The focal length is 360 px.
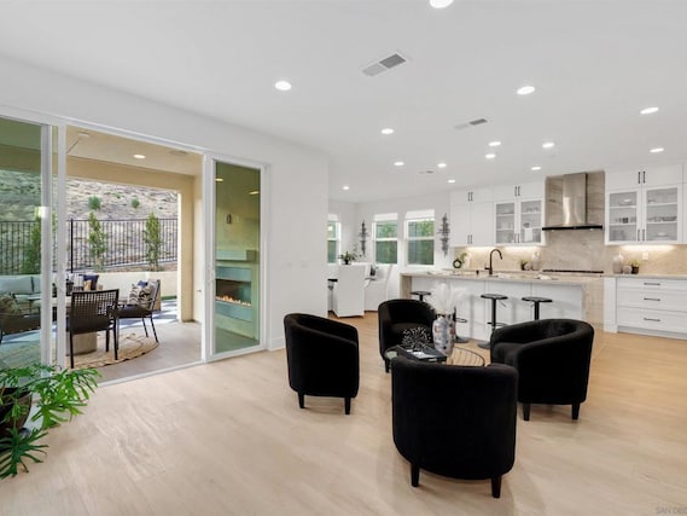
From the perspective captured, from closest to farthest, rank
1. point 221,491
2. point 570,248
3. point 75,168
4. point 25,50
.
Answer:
point 221,491, point 25,50, point 75,168, point 570,248

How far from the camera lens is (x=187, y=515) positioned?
5.69 ft

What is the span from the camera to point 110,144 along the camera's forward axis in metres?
4.55

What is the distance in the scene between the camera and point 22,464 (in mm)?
2077

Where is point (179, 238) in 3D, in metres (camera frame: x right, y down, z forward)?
(-3.10, -0.37, 6.58)

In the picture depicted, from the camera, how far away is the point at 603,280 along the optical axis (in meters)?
6.19

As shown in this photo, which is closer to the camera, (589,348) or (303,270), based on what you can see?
(589,348)

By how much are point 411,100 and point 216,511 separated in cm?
357

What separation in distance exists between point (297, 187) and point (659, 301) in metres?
5.80

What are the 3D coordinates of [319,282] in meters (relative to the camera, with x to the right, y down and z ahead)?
(-0.36, 0.35, 5.19)

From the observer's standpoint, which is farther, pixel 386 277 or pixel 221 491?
pixel 386 277

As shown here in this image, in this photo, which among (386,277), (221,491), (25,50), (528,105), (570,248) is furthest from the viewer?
(386,277)

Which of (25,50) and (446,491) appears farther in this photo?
(25,50)

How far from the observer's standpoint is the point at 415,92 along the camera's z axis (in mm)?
3344

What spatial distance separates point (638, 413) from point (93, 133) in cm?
607

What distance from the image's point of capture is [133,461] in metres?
2.18

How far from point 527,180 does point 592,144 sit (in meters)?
2.16

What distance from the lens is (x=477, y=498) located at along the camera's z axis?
1.92 m

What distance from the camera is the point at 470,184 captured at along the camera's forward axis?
757cm

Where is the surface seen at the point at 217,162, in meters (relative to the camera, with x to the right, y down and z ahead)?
(-1.50, -1.14, 4.18)

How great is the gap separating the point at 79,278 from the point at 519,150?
7.45 m

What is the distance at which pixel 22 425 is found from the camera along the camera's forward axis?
7.81 ft

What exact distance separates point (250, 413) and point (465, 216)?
652 centimetres
